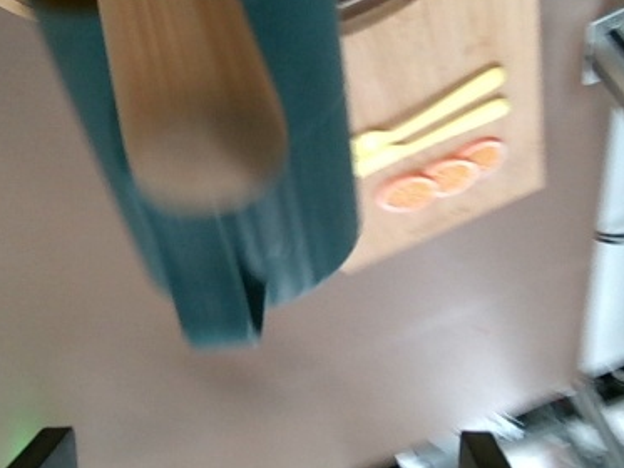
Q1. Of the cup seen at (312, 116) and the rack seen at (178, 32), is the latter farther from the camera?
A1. no

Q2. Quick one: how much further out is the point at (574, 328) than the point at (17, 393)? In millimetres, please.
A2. 448

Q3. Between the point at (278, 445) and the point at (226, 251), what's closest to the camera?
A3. point at (226, 251)

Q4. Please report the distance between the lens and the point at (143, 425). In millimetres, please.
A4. 957

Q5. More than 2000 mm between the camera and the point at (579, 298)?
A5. no

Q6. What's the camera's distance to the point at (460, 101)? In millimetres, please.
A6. 535

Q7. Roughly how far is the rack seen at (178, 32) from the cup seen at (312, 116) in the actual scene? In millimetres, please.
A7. 51

